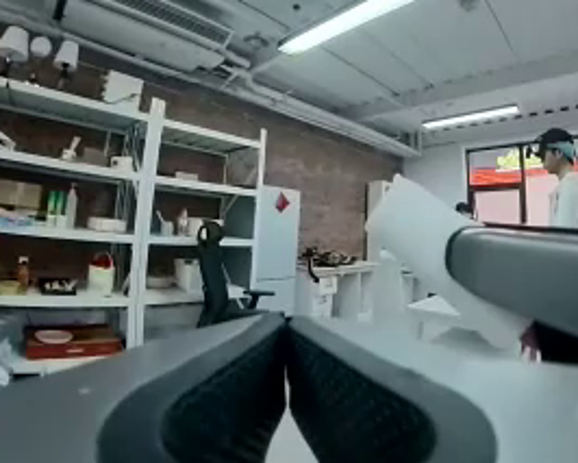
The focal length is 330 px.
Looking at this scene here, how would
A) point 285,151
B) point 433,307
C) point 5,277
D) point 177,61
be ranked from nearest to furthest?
point 433,307
point 5,277
point 177,61
point 285,151

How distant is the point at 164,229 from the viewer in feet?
7.587

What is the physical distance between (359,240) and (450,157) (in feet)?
7.134

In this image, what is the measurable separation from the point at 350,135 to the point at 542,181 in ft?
9.974

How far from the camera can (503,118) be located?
446.6cm

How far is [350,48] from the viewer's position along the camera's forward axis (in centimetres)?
276.0

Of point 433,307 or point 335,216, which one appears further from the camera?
point 335,216

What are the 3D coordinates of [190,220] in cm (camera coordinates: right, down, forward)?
(-75.2, -6.8, 246.0)

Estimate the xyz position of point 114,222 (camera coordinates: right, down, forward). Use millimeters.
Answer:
(-1166, -21, 2056)

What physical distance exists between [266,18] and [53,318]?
9.512 feet

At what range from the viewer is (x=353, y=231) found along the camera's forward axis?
15.492 feet

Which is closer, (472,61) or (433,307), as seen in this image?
(433,307)

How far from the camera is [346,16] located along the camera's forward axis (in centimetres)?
172.2

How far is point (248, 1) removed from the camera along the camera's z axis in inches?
83.14

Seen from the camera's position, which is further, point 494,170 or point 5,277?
point 494,170

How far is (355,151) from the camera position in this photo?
4749 mm

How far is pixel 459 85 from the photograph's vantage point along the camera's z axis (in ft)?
10.611

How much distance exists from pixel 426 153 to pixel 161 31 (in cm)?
480.9

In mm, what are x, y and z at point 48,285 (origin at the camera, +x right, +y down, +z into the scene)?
(-1543, 422, 1889)

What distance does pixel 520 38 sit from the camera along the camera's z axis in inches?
89.43

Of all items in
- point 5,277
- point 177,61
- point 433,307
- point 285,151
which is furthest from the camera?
point 285,151

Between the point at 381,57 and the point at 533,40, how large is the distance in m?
1.476

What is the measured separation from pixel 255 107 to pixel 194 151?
37.61 inches
